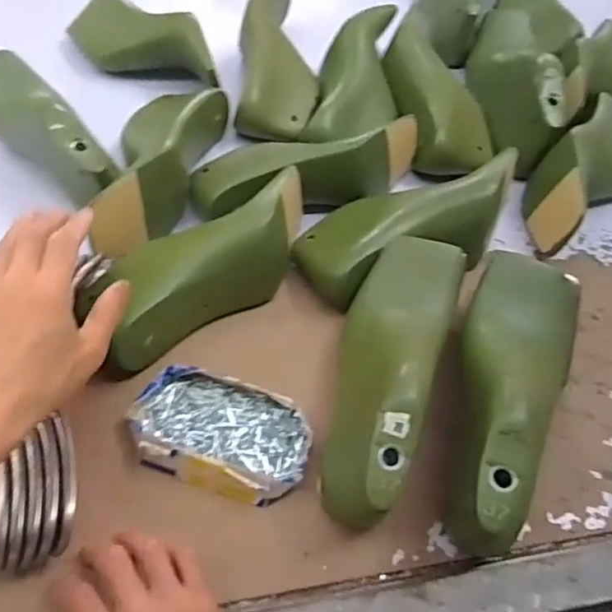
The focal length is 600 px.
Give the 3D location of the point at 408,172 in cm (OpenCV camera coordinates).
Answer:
(10.6, -14.0, 63.5)

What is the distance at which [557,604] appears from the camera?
41.2 centimetres

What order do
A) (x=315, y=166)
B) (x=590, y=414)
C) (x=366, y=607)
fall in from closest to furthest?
(x=366, y=607) → (x=590, y=414) → (x=315, y=166)

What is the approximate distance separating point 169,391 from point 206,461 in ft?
0.248

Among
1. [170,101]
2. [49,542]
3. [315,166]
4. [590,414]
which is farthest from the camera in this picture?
[170,101]

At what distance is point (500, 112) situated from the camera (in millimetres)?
663

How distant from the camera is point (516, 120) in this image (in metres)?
0.635

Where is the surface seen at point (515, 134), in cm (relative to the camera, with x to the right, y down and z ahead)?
(21.4, -17.7, 63.5)

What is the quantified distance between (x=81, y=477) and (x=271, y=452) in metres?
0.139

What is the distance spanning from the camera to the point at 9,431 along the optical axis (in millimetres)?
316

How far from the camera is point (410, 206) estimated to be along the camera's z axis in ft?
1.770

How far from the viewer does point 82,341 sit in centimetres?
35.5

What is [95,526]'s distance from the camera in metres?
0.403

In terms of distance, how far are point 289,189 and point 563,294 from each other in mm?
237

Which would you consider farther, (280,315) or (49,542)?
(280,315)

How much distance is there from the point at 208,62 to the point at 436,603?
0.527m

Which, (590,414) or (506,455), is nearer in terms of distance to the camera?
(506,455)

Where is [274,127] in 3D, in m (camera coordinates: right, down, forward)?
(-0.034, -0.184, 0.614)

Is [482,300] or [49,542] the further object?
[482,300]

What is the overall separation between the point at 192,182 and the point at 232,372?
0.202 meters

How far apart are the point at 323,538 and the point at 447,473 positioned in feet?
0.329

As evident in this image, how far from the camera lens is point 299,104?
0.639m

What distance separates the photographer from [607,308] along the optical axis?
1.876ft
